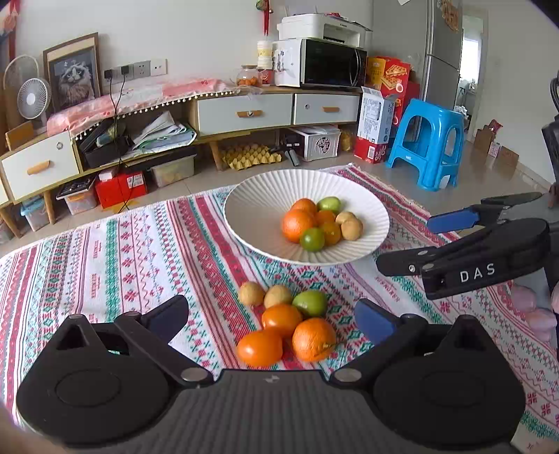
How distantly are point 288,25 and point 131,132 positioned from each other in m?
0.96

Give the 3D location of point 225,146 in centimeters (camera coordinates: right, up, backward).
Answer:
(-24.4, 48.8, -130.1)

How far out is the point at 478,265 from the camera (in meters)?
0.10

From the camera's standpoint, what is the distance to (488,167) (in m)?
1.83

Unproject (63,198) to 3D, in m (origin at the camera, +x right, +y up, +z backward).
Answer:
(-0.979, 0.191, -0.925)

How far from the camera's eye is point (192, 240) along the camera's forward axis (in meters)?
0.32

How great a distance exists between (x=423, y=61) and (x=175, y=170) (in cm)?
162.0

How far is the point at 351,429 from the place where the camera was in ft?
0.14

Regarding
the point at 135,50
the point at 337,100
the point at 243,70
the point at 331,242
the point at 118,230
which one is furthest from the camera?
the point at 337,100

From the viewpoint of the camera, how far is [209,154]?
127.4 cm

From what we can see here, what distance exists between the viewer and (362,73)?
1.19 metres

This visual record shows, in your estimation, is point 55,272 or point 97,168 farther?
point 97,168

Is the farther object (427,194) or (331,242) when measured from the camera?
(427,194)

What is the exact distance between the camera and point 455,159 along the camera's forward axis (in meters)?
1.22

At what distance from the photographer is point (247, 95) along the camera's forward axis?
1.04 meters

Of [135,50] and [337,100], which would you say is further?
[337,100]

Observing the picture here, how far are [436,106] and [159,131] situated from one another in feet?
4.47

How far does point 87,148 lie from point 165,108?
39.8cm

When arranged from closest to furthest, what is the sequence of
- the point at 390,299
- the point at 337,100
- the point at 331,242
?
the point at 390,299 < the point at 331,242 < the point at 337,100

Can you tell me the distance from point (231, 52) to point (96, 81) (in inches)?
27.74

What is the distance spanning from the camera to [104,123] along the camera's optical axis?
793 millimetres

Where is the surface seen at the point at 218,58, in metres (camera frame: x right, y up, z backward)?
(-0.276, 0.936, -1.094)

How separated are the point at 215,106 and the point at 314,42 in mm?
584
